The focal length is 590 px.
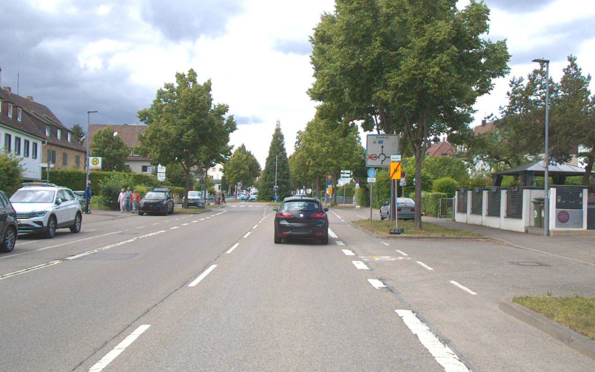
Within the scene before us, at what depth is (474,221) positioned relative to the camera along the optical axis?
2988cm

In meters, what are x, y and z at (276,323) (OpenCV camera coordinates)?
(-0.25, 1.56, 6.97)

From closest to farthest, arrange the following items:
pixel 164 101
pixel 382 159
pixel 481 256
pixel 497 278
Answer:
pixel 497 278, pixel 481 256, pixel 382 159, pixel 164 101

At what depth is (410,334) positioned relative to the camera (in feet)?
21.4

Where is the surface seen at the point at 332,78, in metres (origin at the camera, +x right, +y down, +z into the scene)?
(1.41, -4.12, 23.67)

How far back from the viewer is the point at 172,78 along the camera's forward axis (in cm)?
4931

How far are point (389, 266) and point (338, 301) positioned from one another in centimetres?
469

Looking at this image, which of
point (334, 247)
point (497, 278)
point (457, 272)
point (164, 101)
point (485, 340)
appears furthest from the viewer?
point (164, 101)

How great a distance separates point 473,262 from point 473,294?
4.59 metres

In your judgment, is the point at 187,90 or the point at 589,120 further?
the point at 187,90

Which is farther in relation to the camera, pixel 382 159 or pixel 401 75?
pixel 382 159

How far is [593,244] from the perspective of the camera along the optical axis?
56.4 feet

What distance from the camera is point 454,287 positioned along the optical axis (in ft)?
32.8

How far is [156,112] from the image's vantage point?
1927 inches

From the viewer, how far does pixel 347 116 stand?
1141 inches

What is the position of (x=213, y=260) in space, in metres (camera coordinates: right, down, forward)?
(-1.93, 1.64, 13.60)

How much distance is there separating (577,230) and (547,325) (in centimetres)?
1564

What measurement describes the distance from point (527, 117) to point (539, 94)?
1116 millimetres

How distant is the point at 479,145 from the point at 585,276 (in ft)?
59.3

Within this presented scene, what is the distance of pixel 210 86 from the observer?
165 ft

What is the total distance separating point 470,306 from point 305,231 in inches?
380

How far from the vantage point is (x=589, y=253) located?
1536 centimetres

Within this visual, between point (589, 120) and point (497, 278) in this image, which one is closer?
point (497, 278)
